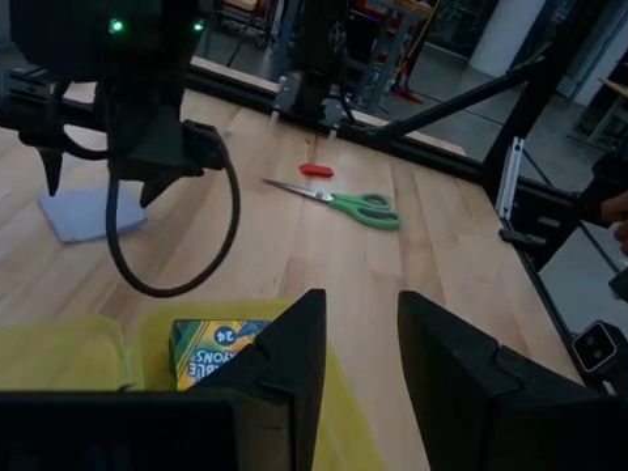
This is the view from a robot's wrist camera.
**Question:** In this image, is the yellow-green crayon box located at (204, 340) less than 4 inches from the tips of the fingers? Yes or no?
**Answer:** no

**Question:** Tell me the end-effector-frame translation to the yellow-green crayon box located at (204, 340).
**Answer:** 3.8 inches left, then 4.4 inches down, then 6.2 inches forward

